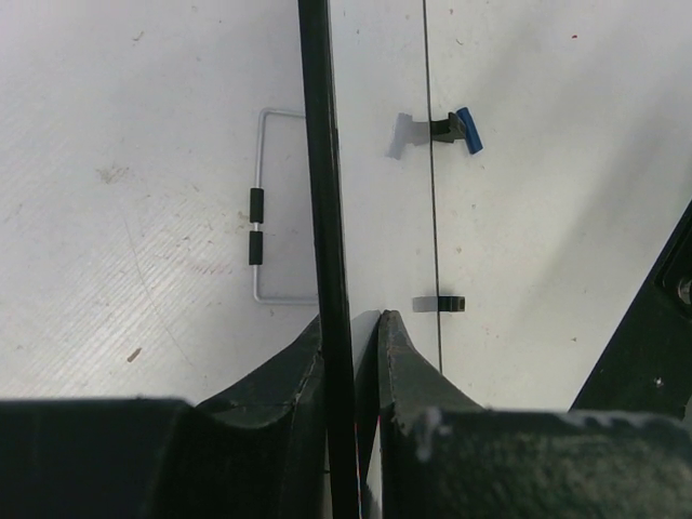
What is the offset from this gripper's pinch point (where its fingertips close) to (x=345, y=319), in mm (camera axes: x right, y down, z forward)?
(-5, -6, -51)

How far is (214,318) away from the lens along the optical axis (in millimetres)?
357

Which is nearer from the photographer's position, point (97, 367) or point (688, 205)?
point (97, 367)

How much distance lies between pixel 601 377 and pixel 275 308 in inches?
13.20

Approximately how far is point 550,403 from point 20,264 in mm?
453

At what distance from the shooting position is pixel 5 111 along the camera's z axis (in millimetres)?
326

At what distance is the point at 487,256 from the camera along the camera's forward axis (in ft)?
1.39

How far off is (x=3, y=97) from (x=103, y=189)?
84mm

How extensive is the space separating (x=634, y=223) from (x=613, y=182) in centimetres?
5.0

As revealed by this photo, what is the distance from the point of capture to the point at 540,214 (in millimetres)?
443

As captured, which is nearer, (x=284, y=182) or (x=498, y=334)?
(x=284, y=182)

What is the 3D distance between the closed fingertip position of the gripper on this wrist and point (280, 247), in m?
0.23

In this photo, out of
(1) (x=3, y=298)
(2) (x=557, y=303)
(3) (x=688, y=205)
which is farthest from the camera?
(3) (x=688, y=205)

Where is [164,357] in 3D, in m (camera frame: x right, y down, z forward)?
(-0.131, 0.071, 0.346)

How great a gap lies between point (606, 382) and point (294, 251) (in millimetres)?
341

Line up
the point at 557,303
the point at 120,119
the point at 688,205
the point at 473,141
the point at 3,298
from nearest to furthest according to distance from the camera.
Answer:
1. the point at 3,298
2. the point at 120,119
3. the point at 473,141
4. the point at 557,303
5. the point at 688,205

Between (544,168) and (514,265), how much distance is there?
102 mm

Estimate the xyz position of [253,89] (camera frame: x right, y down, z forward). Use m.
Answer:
(-0.072, -0.133, 0.372)

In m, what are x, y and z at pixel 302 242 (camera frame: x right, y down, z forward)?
(-0.034, -0.013, 0.378)

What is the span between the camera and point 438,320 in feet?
1.33

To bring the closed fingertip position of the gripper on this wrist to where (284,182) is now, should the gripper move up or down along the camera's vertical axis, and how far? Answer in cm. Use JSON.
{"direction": "up", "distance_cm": 8.0}

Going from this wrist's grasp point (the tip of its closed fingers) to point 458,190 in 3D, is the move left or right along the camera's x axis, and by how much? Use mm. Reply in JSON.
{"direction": "right", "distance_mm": 98}

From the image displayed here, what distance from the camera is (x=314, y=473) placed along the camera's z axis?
8.5 centimetres

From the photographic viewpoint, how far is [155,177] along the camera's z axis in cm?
35.0

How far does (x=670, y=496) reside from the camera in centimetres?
2.8

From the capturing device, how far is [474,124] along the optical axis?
1.369 ft
